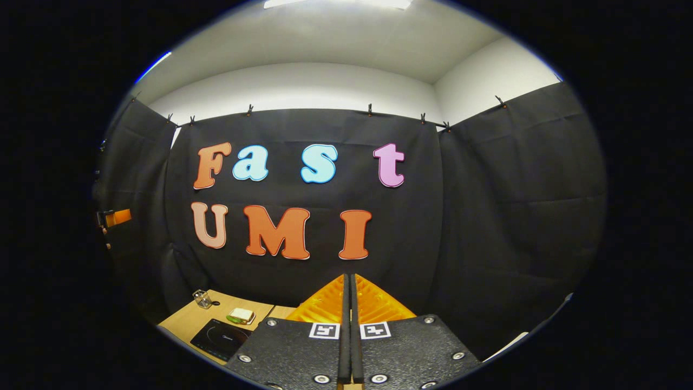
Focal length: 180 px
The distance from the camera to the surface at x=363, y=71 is 1.943 metres.
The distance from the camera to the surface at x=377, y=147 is 0.966 metres.
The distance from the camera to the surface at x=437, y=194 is 0.977 metres.
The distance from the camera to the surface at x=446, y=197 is 0.975 metres.
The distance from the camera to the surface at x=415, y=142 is 1.027 metres.
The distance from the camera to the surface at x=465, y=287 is 0.659 metres.
